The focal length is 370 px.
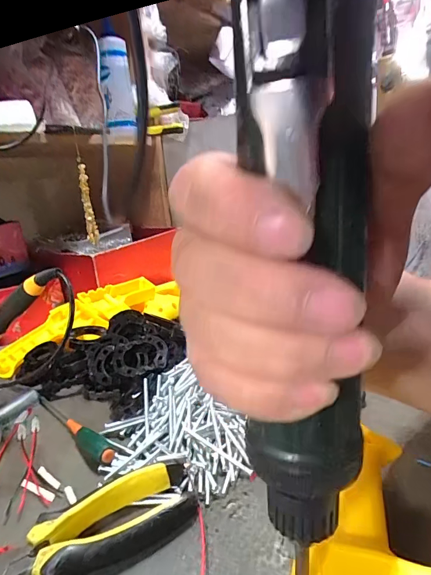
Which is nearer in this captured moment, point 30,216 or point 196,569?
point 196,569

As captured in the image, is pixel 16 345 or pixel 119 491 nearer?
pixel 119 491

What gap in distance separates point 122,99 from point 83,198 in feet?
0.840

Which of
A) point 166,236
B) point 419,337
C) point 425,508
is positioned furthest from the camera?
point 166,236

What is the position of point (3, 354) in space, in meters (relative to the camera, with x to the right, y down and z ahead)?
(-0.284, 0.089, 0.500)

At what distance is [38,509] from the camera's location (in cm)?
27.3

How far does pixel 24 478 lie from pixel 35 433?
58 mm

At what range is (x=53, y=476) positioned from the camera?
0.300 meters

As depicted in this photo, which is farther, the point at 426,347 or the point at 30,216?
the point at 30,216

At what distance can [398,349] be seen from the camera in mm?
187

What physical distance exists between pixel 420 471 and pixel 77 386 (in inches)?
13.46

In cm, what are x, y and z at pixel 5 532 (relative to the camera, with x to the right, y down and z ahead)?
(-14.3, 16.7, 25.5)

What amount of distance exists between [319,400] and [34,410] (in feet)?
1.212

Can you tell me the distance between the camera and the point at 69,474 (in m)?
0.303

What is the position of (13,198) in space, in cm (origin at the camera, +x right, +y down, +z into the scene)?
(-42.3, -18.7, 78.4)

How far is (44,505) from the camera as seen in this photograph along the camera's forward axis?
0.276 metres

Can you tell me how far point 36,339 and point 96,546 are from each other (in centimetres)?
36.2

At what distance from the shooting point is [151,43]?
710mm

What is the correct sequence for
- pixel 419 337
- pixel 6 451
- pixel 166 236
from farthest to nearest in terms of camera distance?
pixel 166 236
pixel 6 451
pixel 419 337

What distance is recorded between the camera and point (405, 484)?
0.865ft

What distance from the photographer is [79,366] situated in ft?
1.451

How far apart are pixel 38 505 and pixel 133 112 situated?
689 millimetres

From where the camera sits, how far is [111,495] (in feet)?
0.843
